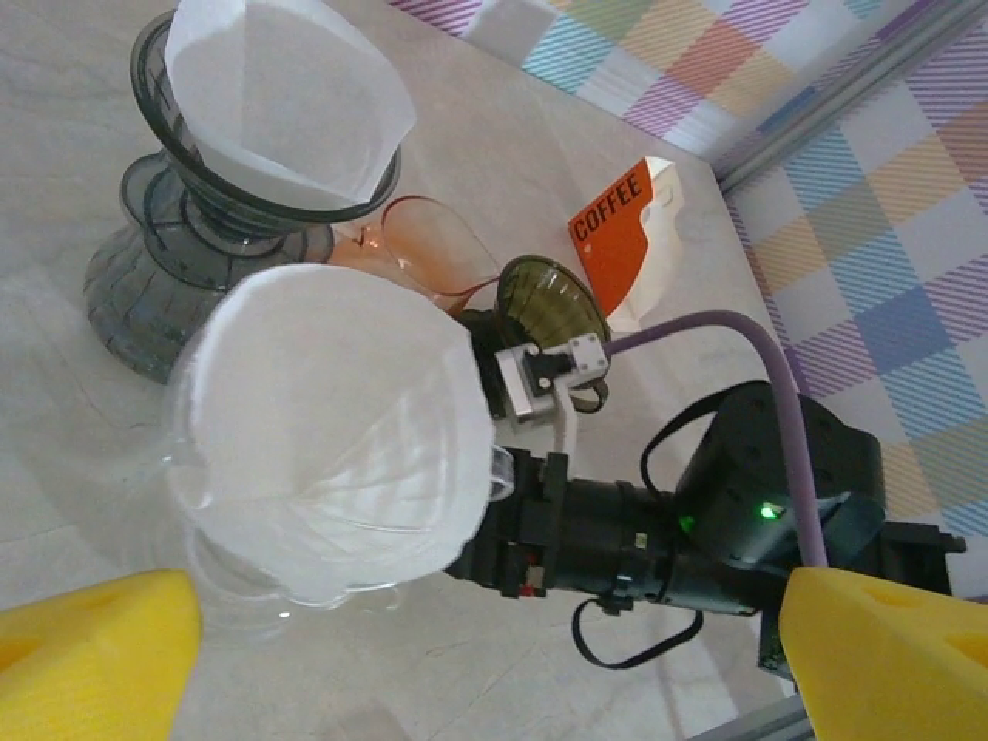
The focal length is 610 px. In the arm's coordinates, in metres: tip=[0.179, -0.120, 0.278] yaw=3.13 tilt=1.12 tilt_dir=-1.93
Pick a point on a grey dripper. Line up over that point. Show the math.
Grey dripper: pixel (170, 264)
Spot straight below the gripper: (154, 697)
Offset right in the image ≈ -0.054 m (measured parallel to the ground, though from here the point appears right of the landing spot)
Offset up in the image ≈ 0.161 m
Image right, in the arm's axes = (cos(yaw), sin(yaw)) = (cos(3.13), sin(3.13)) = (-1.000, 0.012)
Image up, in the arm's axes = (-sin(yaw), cos(yaw)) = (-0.012, -1.000)
Move = offset right * image right + offset up * image up = -0.054 * (-1.000, 0.012) + 0.161 * (-0.012, -1.000) = (0.052, -0.162) m
Goal = tip + move = (0.179, -0.120) + (0.052, -0.162) = (0.231, -0.282) m
Distance to move = sqrt(0.052^2 + (-0.162)^2) = 0.170 m
Lined up before the move (within 0.02 m)? 0.170 >= 0.02, so no
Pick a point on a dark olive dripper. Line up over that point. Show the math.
Dark olive dripper: pixel (548, 303)
Spot straight below the gripper: (154, 697)
Offset right in the image ≈ 0.200 m
Offset up in the image ≈ 0.274 m
Image right, in the arm's axes = (cos(yaw), sin(yaw)) = (cos(3.13), sin(3.13)) = (-1.000, 0.012)
Image up, in the arm's axes = (-sin(yaw), cos(yaw)) = (-0.012, -1.000)
Move = offset right * image right + offset up * image up = 0.200 * (-1.000, 0.012) + 0.274 * (-0.012, -1.000) = (-0.203, -0.272) m
Goal = tip + move = (0.179, -0.120) + (-0.203, -0.272) = (-0.024, -0.392) m
Distance to move = sqrt((-0.203)^2 + (-0.272)^2) = 0.339 m
Lined up before the move (within 0.02 m)? 0.339 >= 0.02, so no
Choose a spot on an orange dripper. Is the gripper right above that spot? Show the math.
Orange dripper: pixel (425, 249)
Spot straight below the gripper: (154, 697)
Offset right in the image ≈ 0.110 m
Offset up in the image ≈ 0.313 m
Image right, in the arm's axes = (cos(yaw), sin(yaw)) = (cos(3.13), sin(3.13)) = (-1.000, 0.012)
Image up, in the arm's axes = (-sin(yaw), cos(yaw)) = (-0.012, -1.000)
Move = offset right * image right + offset up * image up = 0.110 * (-1.000, 0.012) + 0.313 * (-0.012, -1.000) = (-0.114, -0.312) m
Goal = tip + move = (0.179, -0.120) + (-0.114, -0.312) = (0.065, -0.432) m
Distance to move = sqrt((-0.114)^2 + (-0.312)^2) = 0.332 m
Lined up (within 0.02 m)? 0.332 >= 0.02, so no
